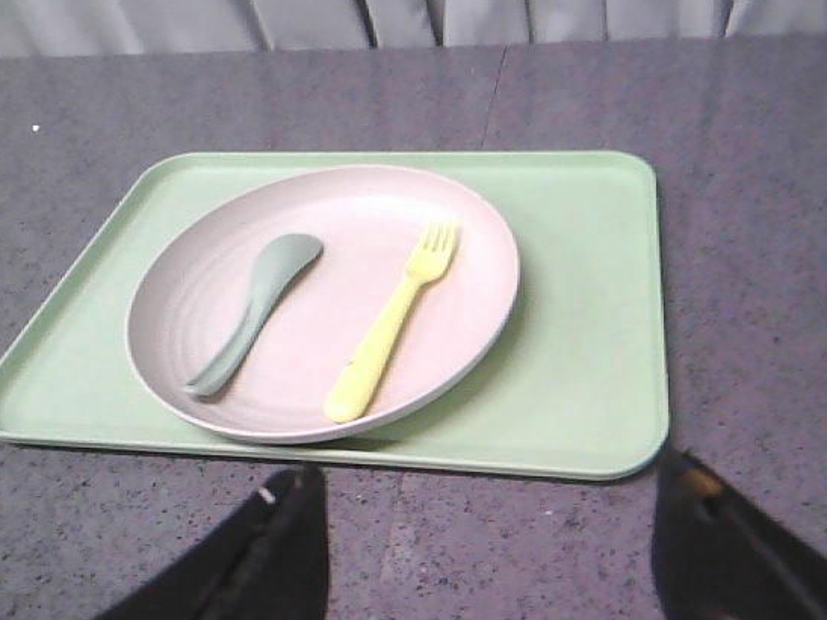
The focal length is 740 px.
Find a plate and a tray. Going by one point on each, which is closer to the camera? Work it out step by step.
Plate: pixel (371, 210), depth ≈ 49.9 cm
Tray: pixel (564, 399), depth ≈ 38.2 cm
Comparison: 38.2 < 49.9
Answer: tray
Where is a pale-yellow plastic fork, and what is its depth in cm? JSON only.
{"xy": [353, 390], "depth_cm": 38.9}
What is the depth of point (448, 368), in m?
0.403
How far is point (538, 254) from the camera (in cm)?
46.3
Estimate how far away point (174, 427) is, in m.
0.396
